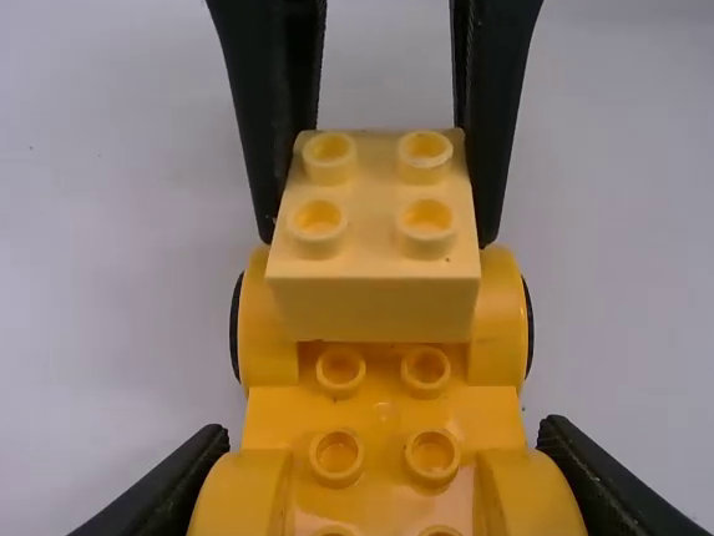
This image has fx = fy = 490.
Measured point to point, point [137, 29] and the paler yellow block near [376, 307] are 23.1 cm apart.
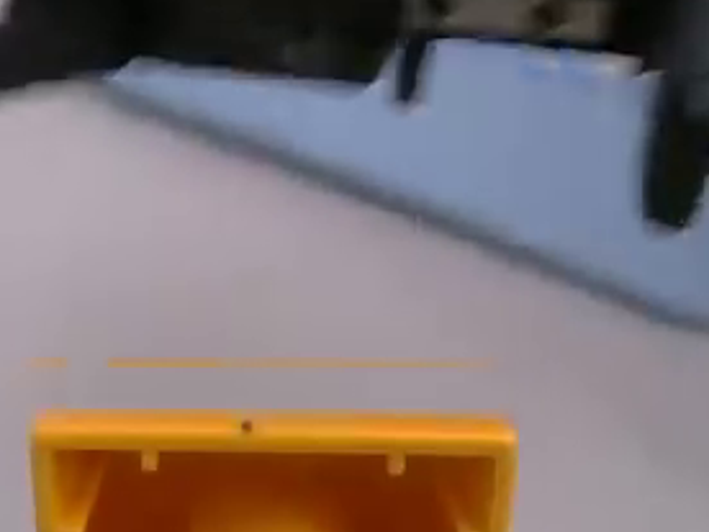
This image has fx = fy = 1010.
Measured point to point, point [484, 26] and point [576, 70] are 56.8 cm apart.
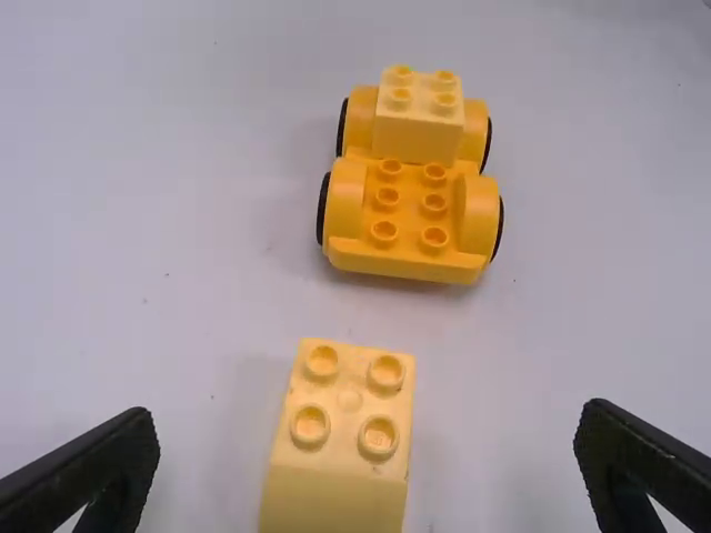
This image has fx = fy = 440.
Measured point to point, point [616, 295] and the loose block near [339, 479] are 12.3 cm apart.
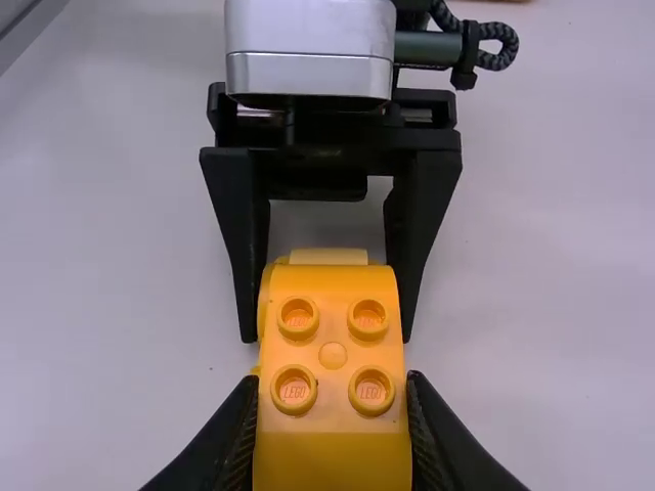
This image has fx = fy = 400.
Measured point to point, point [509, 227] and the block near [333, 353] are 17.4 cm apart.
